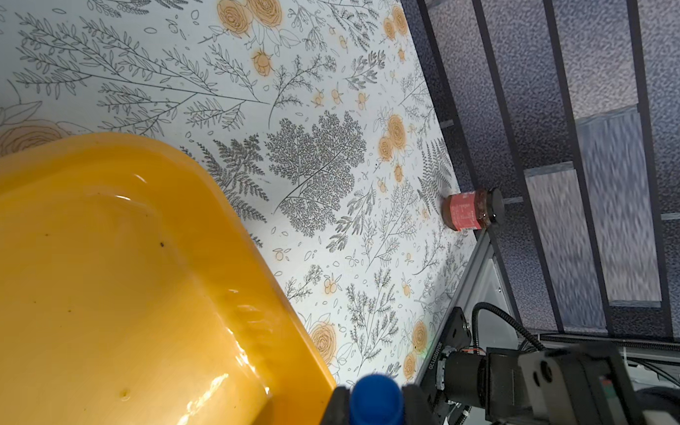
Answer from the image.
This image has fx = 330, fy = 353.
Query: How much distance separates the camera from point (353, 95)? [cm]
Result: 39.6cm.
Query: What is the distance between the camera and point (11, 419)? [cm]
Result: 17.5cm.
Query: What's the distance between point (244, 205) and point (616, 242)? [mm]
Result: 619mm.
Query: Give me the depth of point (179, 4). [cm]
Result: 25.7cm.
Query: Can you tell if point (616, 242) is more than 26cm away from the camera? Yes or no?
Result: Yes.
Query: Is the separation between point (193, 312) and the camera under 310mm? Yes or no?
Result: Yes.
